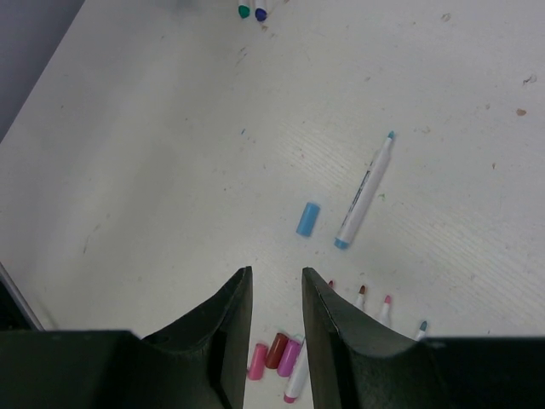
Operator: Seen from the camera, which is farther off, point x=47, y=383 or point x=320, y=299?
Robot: Point x=320, y=299
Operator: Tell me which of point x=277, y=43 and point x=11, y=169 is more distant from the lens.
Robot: Point x=11, y=169
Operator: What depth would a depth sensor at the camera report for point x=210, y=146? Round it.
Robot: 14 in
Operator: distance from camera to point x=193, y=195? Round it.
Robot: 14 in
